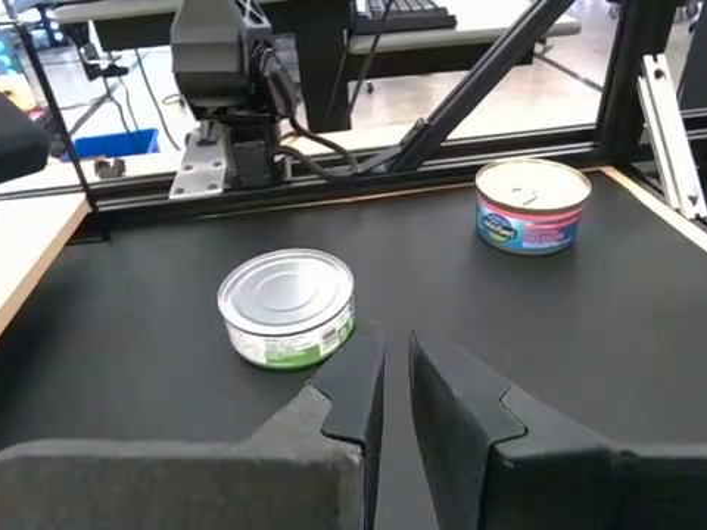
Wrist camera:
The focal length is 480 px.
[request] Would the green-label tin near <289, 304> be close enough for the gripper if its fingertips can move just 100 millimeters?
[A] Yes [B] No
[reply] B
[request] which way does the blue-and-pink tin near <533, 203> move in the image to get to the green-label tin near <289, 304>, up or down?
[A] down [B] up
[reply] A
[request] The green-label tin near <289, 304> doesn't move. Which way, right or left, does the blue-and-pink tin near <533, 203> need to travel in the image to reach it?
[A] left [B] right
[reply] A
[request] Does a 100 millimeters forward stroke of the gripper leave the fingertips short of the blue-and-pink tin near <533, 203>?
[A] Yes [B] No
[reply] A
